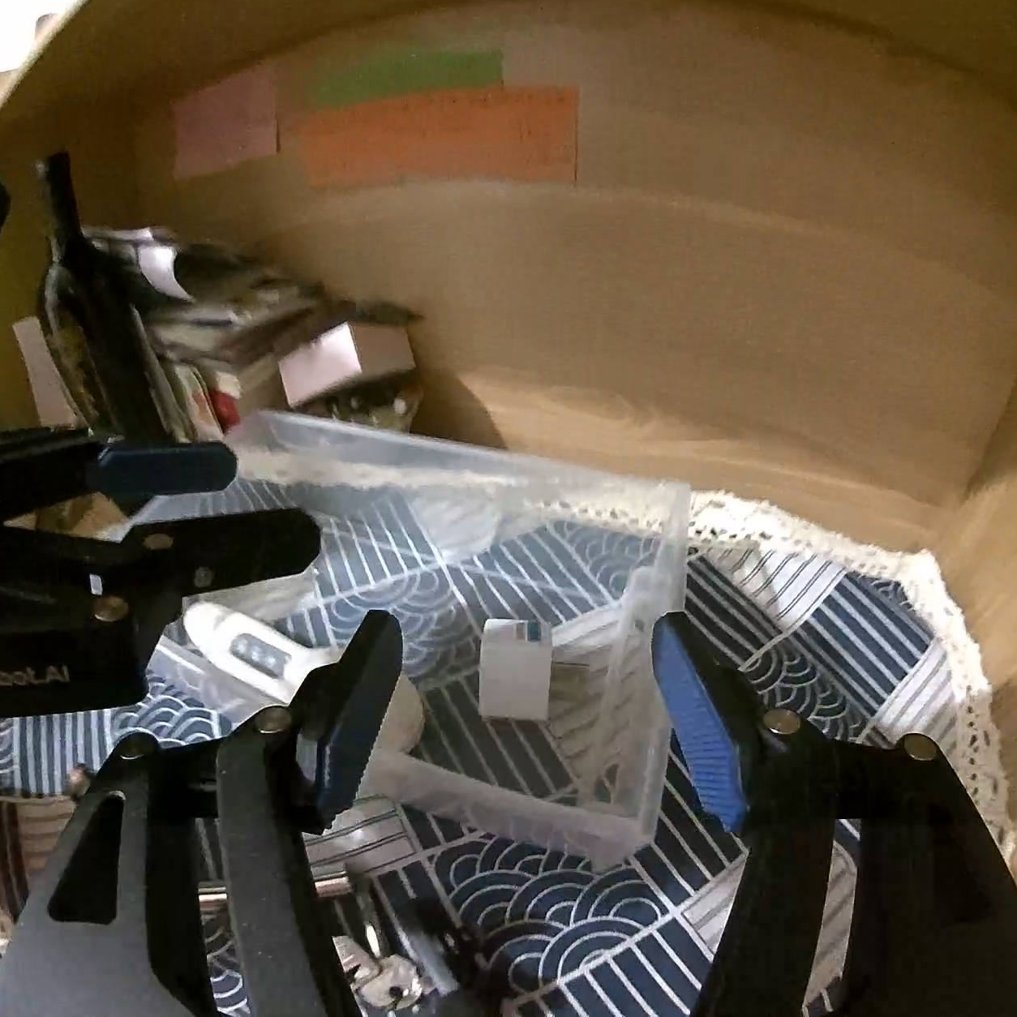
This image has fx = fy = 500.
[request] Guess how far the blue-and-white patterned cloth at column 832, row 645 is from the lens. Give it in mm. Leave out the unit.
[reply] 237
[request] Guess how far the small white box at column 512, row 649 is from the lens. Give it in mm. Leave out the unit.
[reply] 197
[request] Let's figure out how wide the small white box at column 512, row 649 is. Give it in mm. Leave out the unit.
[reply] 30
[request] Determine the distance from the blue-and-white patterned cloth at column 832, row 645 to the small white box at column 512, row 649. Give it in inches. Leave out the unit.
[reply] 7.3
